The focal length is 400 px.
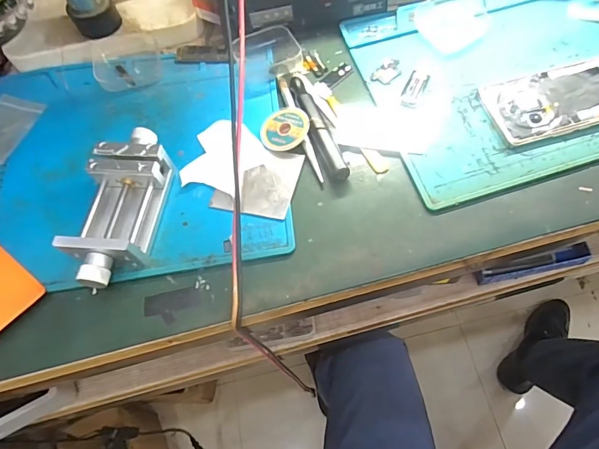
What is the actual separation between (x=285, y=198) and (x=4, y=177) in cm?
25.6

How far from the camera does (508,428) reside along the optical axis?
87.3 cm

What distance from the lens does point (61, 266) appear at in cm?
34.2

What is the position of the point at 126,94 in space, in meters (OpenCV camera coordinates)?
(-0.167, -0.128, 0.431)

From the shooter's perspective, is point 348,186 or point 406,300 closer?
point 348,186

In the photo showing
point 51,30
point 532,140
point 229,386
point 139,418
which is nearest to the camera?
point 532,140

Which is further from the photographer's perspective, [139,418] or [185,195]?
[139,418]

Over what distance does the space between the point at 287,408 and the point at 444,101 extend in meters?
0.86

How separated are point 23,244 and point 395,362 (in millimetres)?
428

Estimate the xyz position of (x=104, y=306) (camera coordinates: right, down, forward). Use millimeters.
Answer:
(-148, 64, 330)

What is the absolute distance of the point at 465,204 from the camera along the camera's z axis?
1.058 ft

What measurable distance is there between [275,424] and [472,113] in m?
0.88

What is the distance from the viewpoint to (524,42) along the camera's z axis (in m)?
0.40

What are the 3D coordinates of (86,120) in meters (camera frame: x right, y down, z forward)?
(-0.200, -0.098, 0.420)

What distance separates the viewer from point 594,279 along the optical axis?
39.47 inches

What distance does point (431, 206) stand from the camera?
1.071 feet

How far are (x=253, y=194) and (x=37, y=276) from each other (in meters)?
0.18

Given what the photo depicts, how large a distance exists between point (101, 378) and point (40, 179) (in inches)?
8.41

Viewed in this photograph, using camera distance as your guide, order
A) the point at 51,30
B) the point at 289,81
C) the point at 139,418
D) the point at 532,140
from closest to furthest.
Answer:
the point at 532,140
the point at 289,81
the point at 51,30
the point at 139,418

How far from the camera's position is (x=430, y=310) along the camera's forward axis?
435 mm

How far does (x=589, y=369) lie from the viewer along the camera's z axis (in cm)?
53.3

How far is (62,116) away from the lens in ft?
1.40

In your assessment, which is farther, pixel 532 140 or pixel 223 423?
pixel 223 423
